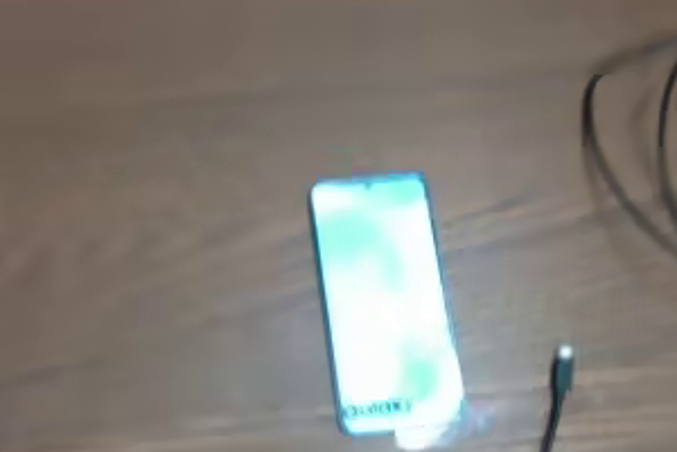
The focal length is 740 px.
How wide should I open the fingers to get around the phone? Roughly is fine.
0.07 m
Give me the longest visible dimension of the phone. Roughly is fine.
0.16 m
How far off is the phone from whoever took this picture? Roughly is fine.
0.45 m
